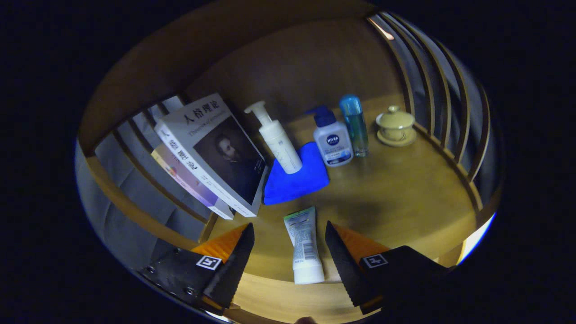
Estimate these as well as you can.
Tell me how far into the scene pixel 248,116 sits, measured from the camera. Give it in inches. 13.6 inches.
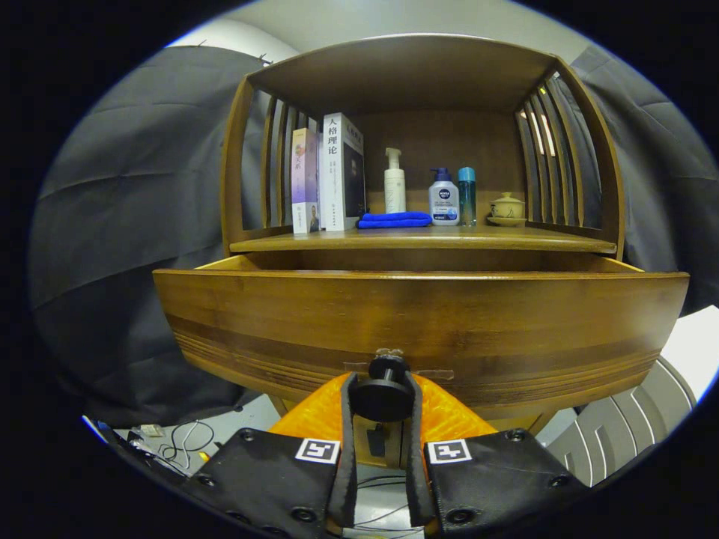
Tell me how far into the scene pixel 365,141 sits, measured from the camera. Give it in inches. 22.9 inches.
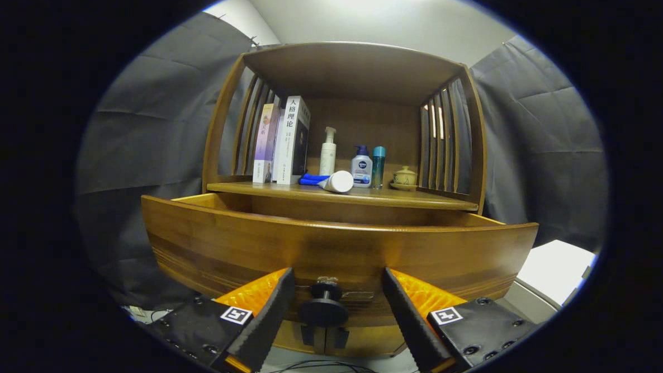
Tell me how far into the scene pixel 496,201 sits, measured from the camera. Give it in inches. 31.4 inches.
